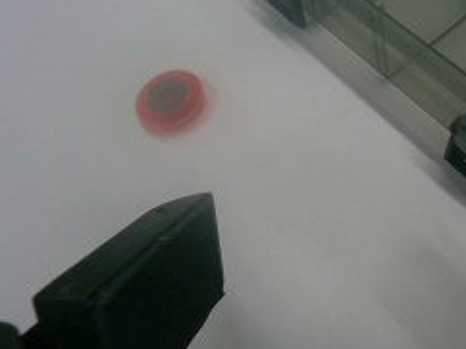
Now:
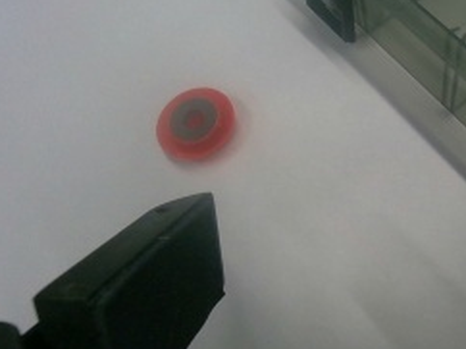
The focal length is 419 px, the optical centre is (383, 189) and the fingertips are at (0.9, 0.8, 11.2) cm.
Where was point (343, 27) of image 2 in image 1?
[294, 15]
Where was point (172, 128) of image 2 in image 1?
[149, 104]
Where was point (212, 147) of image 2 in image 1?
[184, 118]
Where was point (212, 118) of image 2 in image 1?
[184, 94]
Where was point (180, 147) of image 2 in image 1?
[156, 119]
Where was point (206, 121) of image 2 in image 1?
[178, 97]
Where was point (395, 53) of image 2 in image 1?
[338, 33]
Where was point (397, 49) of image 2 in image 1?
[338, 28]
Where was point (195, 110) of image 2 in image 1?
[169, 88]
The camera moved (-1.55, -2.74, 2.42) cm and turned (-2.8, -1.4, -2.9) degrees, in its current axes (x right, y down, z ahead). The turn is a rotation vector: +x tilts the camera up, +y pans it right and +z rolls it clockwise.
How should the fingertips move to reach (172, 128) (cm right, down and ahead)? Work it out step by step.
In image 1: (149, 104)
Lens distortion: small
With the camera's turn undone = (149, 104) rotated by (2.8, 1.4, 2.9) degrees = (165, 72)
Disparity in y = 72 - 128 = -56 px
Pixels from centre = 72 - 189 = -117 px
Depth = (focal length × move down - pixels from centre × move ahead) / disparity = (419 × (-2.74) - (-117) × 2.42) / (-56) = (-1148.06 - (-283.14)) / (-56) = -864.92 / (-56) = 15.4 cm
Right of the camera = (x - centre x) × depth / focal length = (172 - 383) × 15.4 / 419 = -7.8 cm
Down from the camera = (y - centre y) × depth / focal length = (128 - 189) × 15.4 / 419 = -2.2 cm
Offset = (right, down, depth) - fingertips = (-7.8, -2.2, 15.4) - (0.9, 0.8, 11.2) = (-8.7, -3.0, 4.2) cm
Between the fingers? no
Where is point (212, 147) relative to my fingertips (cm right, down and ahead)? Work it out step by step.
In image 1: (184, 118)
Lens distortion: small
With the camera's turn undone = (184, 118) rotated by (2.8, 1.4, 2.9) degrees = (199, 88)
Disparity in y = 88 - 147 = -59 px
Pixels from centre = 88 - 189 = -101 px
Depth = (focal length × move down - pixels from centre × move ahead) / disparity = (419 × (-2.74) - (-101) × 2.42) / (-59) = (-1148.06 - (-244.42)) / (-59) = -903.64 / (-59) = 15.3 cm
Right of the camera = (x - centre x) × depth / focal length = (212 - 383) × 15.3 / 419 = -6.2 cm
Down from the camera = (y - centre y) × depth / focal length = (147 - 189) × 15.3 / 419 = -1.5 cm
Offset = (right, down, depth) - fingertips = (-6.2, -1.5, 15.3) - (0.9, 0.8, 11.2) = (-7.1, -2.3, 4.1) cm
Between the fingers? no
